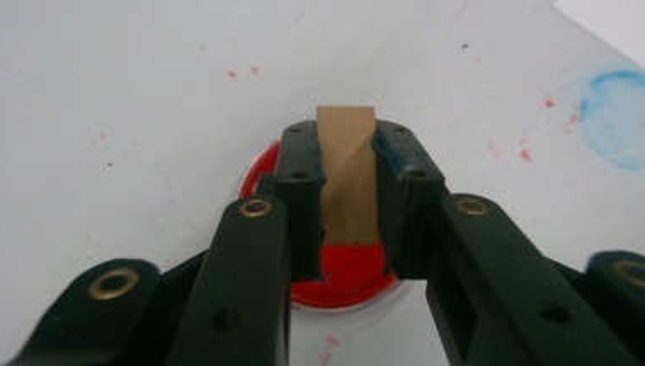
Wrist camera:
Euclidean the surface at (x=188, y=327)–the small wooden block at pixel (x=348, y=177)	2.5 inches
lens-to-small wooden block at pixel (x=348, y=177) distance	4.1 inches
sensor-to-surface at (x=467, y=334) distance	2.8 inches
